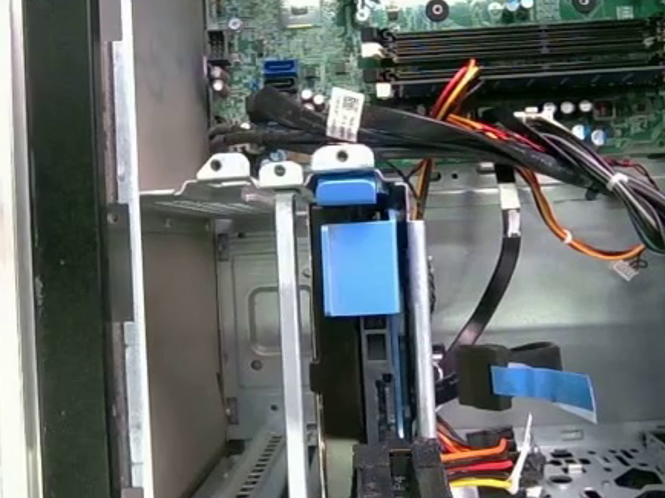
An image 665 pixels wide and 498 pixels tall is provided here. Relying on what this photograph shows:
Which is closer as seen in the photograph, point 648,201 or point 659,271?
point 648,201

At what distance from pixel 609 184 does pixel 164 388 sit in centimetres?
19.3

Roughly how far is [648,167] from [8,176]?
346mm

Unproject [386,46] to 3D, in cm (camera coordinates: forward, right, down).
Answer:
(29.8, 2.7, -10.1)

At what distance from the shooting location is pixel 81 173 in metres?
0.162

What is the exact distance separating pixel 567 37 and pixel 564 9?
17 millimetres

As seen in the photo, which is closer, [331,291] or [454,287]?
[331,291]

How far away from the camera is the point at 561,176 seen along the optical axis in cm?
25.1

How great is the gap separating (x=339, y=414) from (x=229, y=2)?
9.12 inches

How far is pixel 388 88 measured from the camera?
28.7 cm

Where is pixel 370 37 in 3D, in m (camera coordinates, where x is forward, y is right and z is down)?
(0.294, 0.018, -0.103)

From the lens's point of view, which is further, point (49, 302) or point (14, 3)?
point (14, 3)

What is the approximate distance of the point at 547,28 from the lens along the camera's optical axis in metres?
0.297

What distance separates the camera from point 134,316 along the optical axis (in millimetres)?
168

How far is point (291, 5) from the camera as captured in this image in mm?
313

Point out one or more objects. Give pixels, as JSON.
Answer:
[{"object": "blue tag", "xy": [524, 380]}]

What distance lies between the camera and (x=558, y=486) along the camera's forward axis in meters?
0.269

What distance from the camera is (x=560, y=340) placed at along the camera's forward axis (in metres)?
0.321
